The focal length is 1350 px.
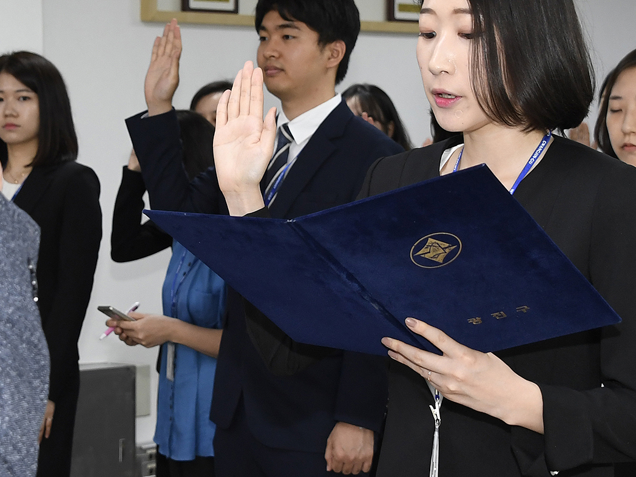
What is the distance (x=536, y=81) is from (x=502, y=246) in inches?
15.6

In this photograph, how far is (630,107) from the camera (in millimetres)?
2803

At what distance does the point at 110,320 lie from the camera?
362cm

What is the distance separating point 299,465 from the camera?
2833 mm

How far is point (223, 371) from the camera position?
3.01 metres

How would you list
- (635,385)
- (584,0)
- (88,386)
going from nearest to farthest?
(635,385)
(88,386)
(584,0)

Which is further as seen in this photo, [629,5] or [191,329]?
[629,5]

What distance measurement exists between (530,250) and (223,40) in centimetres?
505

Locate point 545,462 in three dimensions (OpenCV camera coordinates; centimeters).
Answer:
(28, 27, 167)

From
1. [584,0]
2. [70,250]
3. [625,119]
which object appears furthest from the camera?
[584,0]

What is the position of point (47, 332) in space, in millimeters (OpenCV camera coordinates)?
(-683, 237, 3384)

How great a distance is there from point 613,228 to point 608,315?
234 mm

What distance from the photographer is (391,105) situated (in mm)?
4726

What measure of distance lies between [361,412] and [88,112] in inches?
138

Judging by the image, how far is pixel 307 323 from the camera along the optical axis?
1737mm

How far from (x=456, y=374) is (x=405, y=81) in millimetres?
5652

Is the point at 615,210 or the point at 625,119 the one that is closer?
the point at 615,210

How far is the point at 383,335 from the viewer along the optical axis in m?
1.65

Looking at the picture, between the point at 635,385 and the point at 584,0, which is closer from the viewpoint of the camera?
the point at 635,385

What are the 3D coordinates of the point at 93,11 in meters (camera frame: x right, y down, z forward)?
(-0.99, -0.99, 5.85)

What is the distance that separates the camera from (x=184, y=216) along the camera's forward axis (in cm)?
159

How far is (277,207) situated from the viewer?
291cm

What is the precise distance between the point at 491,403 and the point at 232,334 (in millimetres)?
1441
